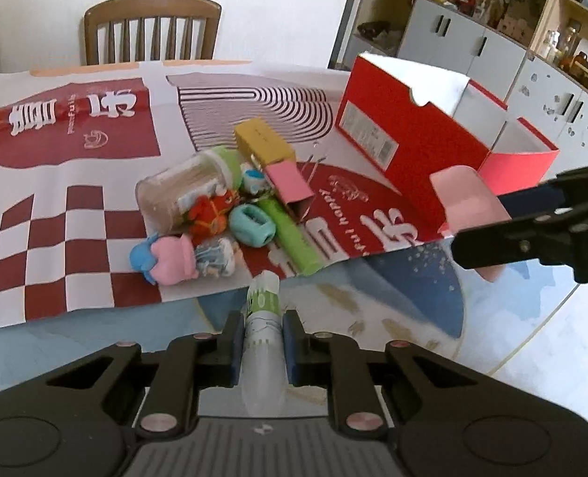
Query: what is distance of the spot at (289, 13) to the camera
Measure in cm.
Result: 113.1 centimeters, roughly.
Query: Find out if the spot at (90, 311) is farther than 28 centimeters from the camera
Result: no
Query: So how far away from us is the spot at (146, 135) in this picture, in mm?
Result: I'd estimate 344 millimeters.
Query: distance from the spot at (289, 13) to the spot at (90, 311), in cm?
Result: Around 130.2 centimeters, point to point.
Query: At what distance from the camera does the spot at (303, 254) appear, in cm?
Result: 26.5 centimeters.
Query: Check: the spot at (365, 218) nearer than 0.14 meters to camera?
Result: no
